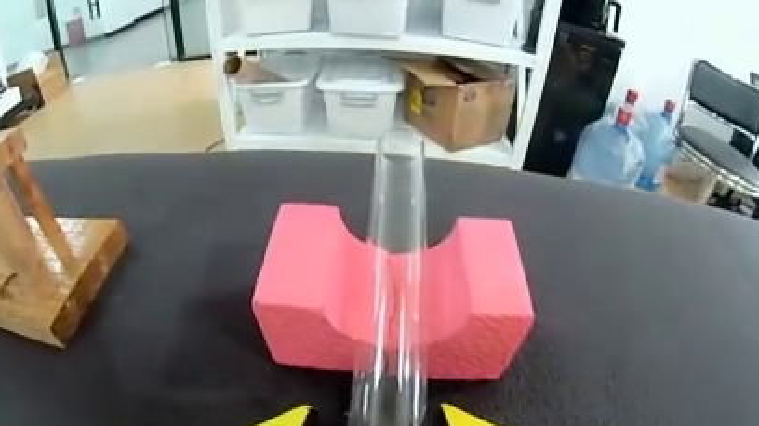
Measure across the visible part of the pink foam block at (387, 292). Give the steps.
True size ≈ 7.9 cm
Opposite edges: (255, 282), (531, 303)
Apparent size = √((531 - 255)² + (303 - 282)²) = 277 px
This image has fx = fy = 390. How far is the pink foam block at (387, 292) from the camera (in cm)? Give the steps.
Distance = focal length · true size / apparent size = 390 · 7.9 / 277 = 11.1 cm
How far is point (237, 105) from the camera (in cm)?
136.9
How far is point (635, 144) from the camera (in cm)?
115.8
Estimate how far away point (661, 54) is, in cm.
135.5
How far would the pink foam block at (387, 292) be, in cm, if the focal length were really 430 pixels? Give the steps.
Distance = focal length · true size / apparent size = 430 · 7.9 / 277 = 12.3 cm
